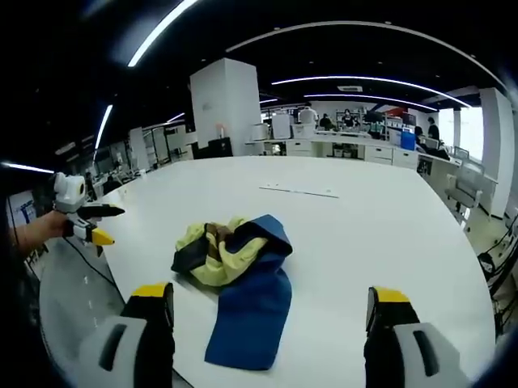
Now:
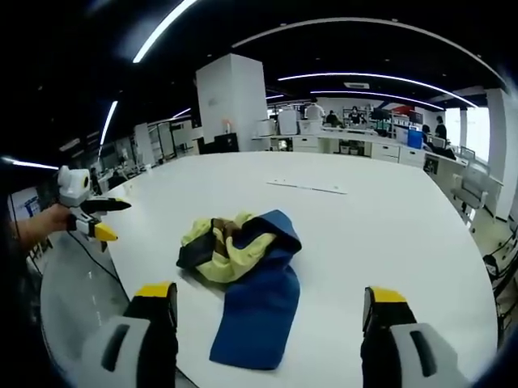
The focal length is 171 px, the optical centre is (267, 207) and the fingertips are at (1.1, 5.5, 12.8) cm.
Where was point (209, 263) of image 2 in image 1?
[202, 267]
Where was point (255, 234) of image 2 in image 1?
[247, 238]
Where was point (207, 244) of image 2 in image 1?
[201, 248]
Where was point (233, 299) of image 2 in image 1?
[226, 302]
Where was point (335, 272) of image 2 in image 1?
[327, 274]
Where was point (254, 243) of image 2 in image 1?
[246, 247]
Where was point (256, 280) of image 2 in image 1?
[249, 283]
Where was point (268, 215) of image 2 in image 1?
[259, 219]
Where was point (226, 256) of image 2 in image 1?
[219, 260]
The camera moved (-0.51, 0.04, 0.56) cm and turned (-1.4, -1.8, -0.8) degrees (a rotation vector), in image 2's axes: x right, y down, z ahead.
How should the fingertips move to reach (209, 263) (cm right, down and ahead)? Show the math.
Match in image 1: (202, 267)
Lens distortion: small
Without the rotation = (202, 267) rotated by (1.4, 1.8, 0.8) degrees = (208, 261)
Disparity in y = 261 - 263 = -2 px, too small to triangulate
Estimated depth ≈ 25.5 cm
Right of the camera ≈ -9.4 cm
Down from the camera ≈ 9.0 cm
Offset = (right, down, depth) - fingertips = (-9.4, 9.0, 25.5) - (1.1, 5.5, 12.8) = (-10.5, 3.5, 12.7) cm
Between the fingers? no
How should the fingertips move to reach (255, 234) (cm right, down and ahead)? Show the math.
Match in image 1: (247, 238)
Lens distortion: small
Without the rotation = (247, 238) rotated by (1.4, 1.8, 0.8) degrees = (252, 233)
Disparity in x = 252 - 255 = -3 px, too small to triangulate
Estimated depth ≈ 25.8 cm
Right of the camera = (x - centre x) × depth / focal length = (255 - 267) × 25.8 / 171 = -1.8 cm
Down from the camera = (y - centre y) × depth / focal length = (234 - 207) × 25.8 / 171 = 4.1 cm
Offset = (right, down, depth) - fingertips = (-1.8, 4.1, 25.8) - (1.1, 5.5, 12.8) = (-2.9, -1.4, 13.0) cm
Between the fingers? no
